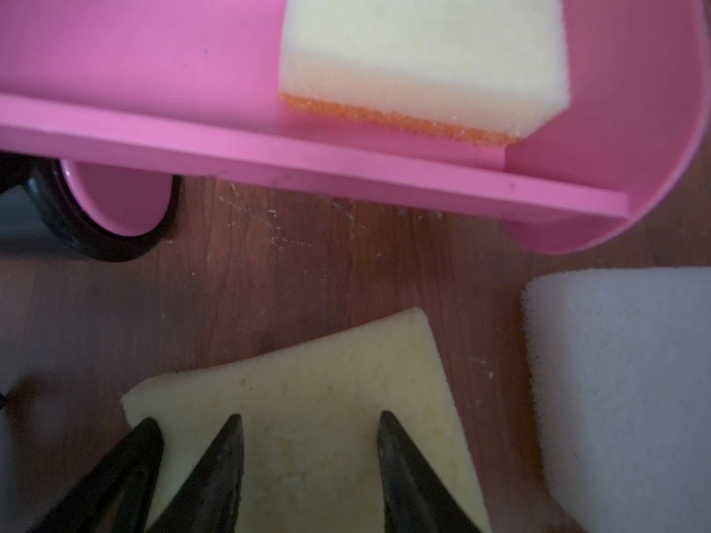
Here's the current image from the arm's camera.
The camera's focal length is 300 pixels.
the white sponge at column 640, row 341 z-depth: 8.3 cm.
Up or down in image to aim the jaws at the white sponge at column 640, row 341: Up.
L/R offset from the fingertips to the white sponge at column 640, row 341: Right by 9.1 cm.
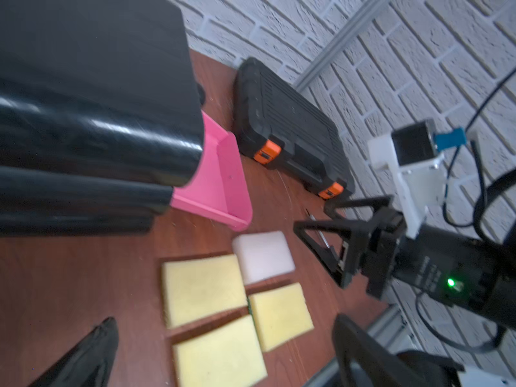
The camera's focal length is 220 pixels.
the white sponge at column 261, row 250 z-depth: 36.4 cm.
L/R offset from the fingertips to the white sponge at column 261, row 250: Right by 5.7 cm.
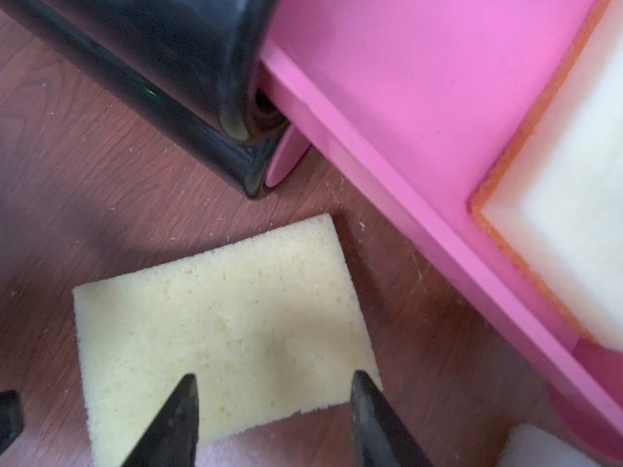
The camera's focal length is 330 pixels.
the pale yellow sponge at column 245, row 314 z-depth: 13.9 cm.
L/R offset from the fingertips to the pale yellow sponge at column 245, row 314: Left by 1.4 cm.
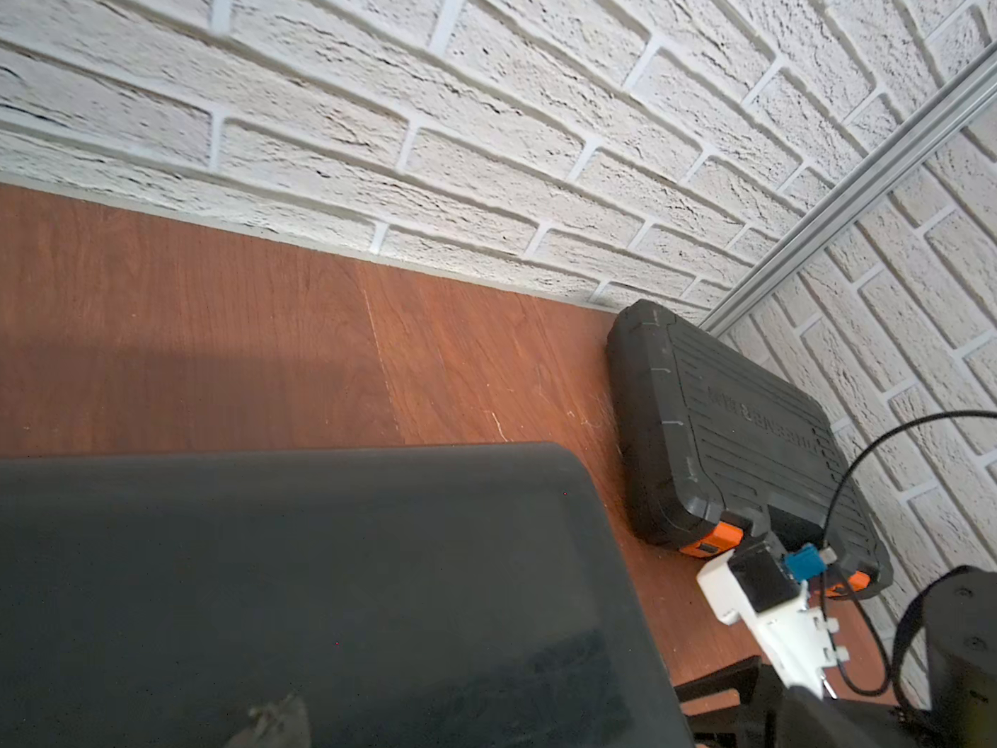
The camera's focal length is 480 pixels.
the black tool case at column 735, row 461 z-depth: 47.9 cm.
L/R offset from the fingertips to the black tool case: Right by 18.9 cm.
